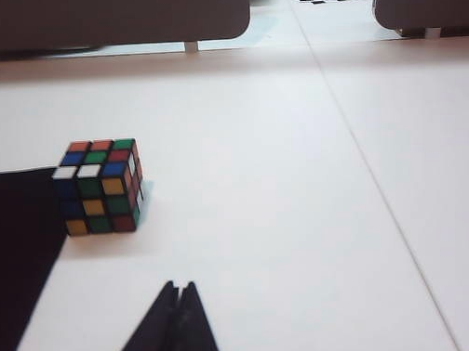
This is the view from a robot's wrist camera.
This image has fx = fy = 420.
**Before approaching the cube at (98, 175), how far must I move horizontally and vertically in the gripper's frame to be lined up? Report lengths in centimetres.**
left by 9.0 and down by 11.3

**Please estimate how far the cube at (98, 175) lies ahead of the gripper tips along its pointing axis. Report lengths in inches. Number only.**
7.8

